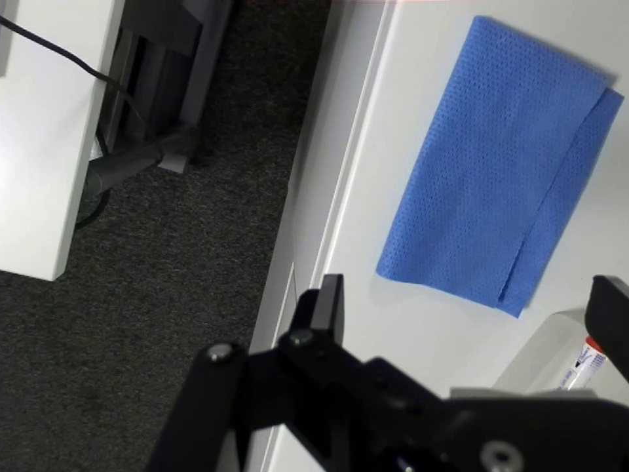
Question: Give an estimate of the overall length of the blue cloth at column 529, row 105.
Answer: 187 mm

